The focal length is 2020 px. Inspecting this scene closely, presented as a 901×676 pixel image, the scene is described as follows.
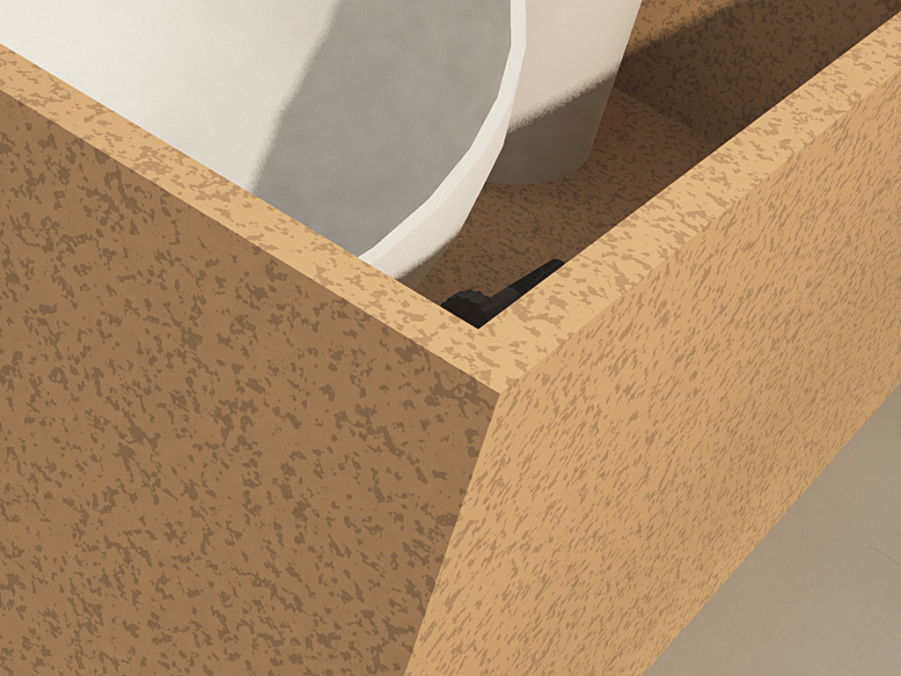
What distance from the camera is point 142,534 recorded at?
31.5 cm

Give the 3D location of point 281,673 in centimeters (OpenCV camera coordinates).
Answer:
(-2.6, 5.2, 31.0)

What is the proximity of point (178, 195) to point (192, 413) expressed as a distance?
3.5cm

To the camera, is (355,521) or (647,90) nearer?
(355,521)

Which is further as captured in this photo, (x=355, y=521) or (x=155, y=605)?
(x=155, y=605)

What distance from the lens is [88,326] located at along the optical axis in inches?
11.90

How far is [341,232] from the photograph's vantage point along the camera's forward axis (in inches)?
17.99

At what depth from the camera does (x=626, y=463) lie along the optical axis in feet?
1.141

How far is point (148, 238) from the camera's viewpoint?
11.33 inches

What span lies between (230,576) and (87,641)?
0.039 m

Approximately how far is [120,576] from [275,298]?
0.067 meters

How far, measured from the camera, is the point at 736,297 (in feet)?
1.164

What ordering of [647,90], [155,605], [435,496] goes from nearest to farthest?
[435,496], [155,605], [647,90]

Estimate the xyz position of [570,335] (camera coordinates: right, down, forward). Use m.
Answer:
(0.017, 0.000, 0.279)

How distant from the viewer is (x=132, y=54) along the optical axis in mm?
496

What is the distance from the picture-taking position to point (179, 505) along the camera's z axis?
0.307 meters

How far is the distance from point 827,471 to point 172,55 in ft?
0.696

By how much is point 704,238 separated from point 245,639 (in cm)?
9.4

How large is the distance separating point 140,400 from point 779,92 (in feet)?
1.329

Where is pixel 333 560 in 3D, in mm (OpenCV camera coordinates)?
(-17, 32, 294)

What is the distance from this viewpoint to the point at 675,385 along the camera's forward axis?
34.9 cm

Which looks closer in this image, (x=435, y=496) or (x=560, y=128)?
(x=435, y=496)

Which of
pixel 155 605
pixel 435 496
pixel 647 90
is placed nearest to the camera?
pixel 435 496
